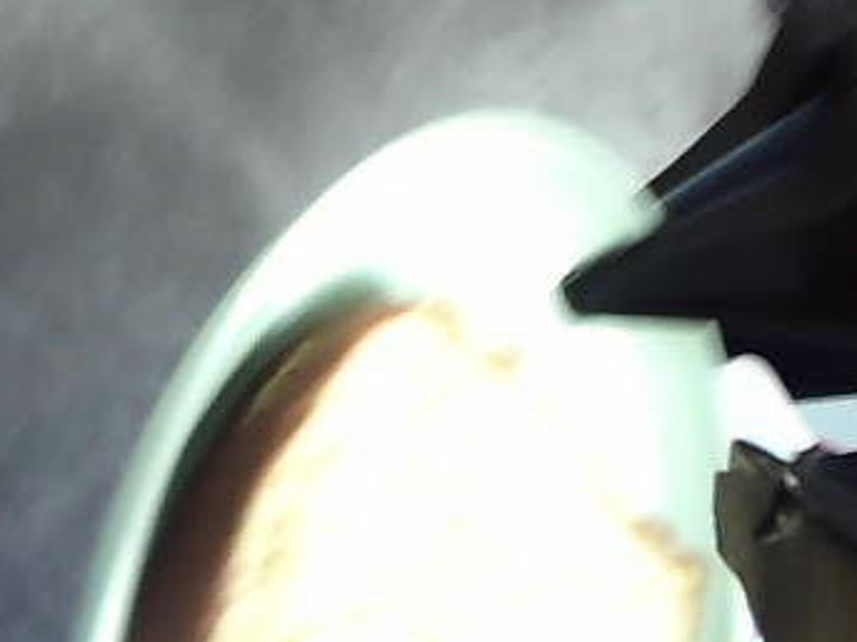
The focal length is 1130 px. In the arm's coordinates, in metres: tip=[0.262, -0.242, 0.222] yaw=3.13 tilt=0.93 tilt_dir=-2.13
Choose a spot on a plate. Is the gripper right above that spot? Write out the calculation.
Plate: pixel (156, 503)
Where the gripper would land: (270, 504)
Offset right in the image ≈ -0.013 m
Offset up in the image ≈ 0.000 m
Image right, in the arm's axes = (cos(yaw), sin(yaw)) = (cos(3.13), sin(3.13)) = (-1.000, 0.012)
Image up, in the arm's axes = (-sin(yaw), cos(yaw)) = (-0.012, -1.000)
Move = offset right × image right + offset up × image up = -0.013 × (-1.000, 0.012) + 0.000 × (-0.012, -1.000) = (0.013, 0.000) m
Target = tip + move = (0.262, -0.242) + (0.013, 0.000) = (0.275, -0.242) m
Length of the move = √(0.013² + 0.000²) = 0.013 m
Lined up (within 0.02 m)? 0.013 < 0.02, so yes
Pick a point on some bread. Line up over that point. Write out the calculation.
Bread: pixel (430, 630)
Where the gripper would land: (270, 504)
Offset right in the image ≈ 0.032 m
Offset up in the image ≈ -0.014 m
Image right, in the arm's axes = (cos(yaw), sin(yaw)) = (cos(3.13), sin(3.13)) = (-1.000, 0.012)
Image up, in the arm's axes = (-sin(yaw), cos(yaw)) = (-0.012, -1.000)
Move = offset right × image right + offset up × image up = 0.032 × (-1.000, 0.012) + (-0.014) × (-0.012, -1.000) = (-0.032, 0.014) m
Target = tip + move = (0.262, -0.242) + (-0.032, 0.014) = (0.230, -0.228) m
Length of the move = √((-0.032)² + 0.014²) = 0.035 m
Lined up to begin with (within 0.02 m)? 0.035 ≥ 0.02, so no
